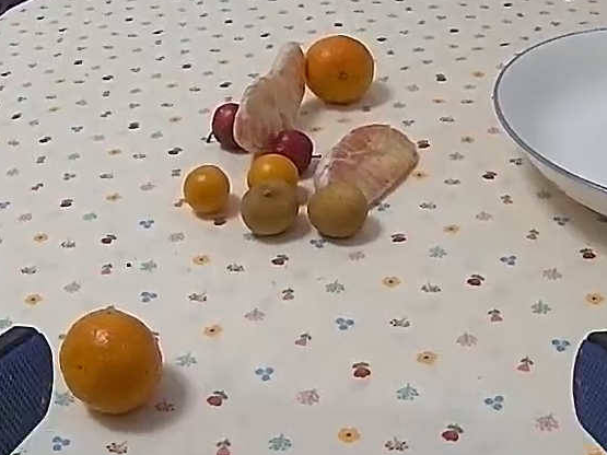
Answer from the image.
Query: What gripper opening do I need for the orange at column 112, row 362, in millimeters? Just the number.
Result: 40
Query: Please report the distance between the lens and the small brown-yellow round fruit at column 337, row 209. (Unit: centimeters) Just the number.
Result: 38.0
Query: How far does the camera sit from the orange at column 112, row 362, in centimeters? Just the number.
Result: 28.4
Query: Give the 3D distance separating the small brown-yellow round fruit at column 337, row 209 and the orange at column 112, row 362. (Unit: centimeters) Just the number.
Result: 13.7
